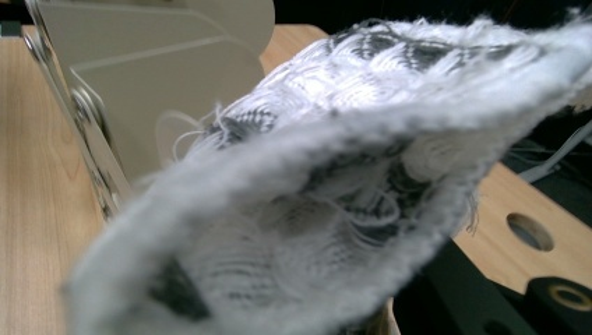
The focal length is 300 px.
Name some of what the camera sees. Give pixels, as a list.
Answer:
- cloth (314,175)

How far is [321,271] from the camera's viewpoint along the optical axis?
0.214 ft

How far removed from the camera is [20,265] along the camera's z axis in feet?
0.654

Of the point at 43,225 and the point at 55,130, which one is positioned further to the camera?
the point at 55,130

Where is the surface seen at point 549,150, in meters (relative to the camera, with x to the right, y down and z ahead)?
(1.425, -0.103, 1.681)

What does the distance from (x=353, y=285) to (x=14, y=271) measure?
9.41 inches

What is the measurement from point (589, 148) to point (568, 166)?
12.5 centimetres

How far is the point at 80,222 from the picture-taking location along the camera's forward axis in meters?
0.229

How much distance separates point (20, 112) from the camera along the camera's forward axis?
0.298 metres

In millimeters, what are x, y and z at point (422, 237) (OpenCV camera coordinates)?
(28, 15, 66)

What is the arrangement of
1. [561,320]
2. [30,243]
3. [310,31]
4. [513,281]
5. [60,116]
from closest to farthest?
[561,320], [30,243], [513,281], [60,116], [310,31]

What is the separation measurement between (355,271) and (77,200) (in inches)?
10.13

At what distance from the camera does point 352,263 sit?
66 mm

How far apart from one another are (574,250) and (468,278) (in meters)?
0.366

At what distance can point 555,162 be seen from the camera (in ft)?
5.042

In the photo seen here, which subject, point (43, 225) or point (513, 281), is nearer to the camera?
point (43, 225)

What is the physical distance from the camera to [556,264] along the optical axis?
29.5cm

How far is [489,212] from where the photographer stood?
331 millimetres
